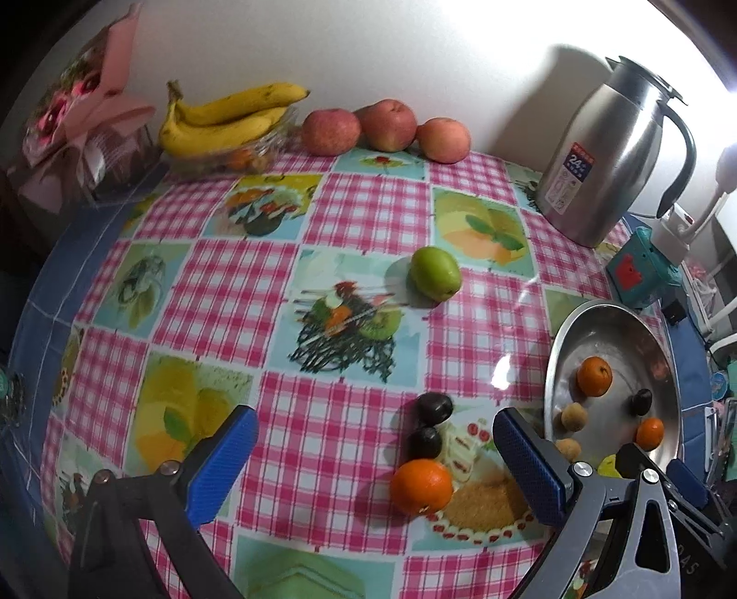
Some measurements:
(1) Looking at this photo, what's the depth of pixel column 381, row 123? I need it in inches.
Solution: The distance between the lens and pixel column 381, row 123 is 11.9 inches.
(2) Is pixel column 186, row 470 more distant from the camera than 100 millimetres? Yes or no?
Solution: No.
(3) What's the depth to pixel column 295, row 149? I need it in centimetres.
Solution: The z-distance from the camera to pixel column 295, row 149 is 34.4 centimetres.
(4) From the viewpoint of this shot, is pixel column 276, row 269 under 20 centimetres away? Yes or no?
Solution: No.
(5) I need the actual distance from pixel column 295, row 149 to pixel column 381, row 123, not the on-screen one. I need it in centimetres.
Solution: Measured point to point, pixel column 295, row 149 and pixel column 381, row 123 are 13.1 centimetres apart.
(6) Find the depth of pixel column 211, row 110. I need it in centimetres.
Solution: Looking through the camera, pixel column 211, row 110 is about 25.1 centimetres away.
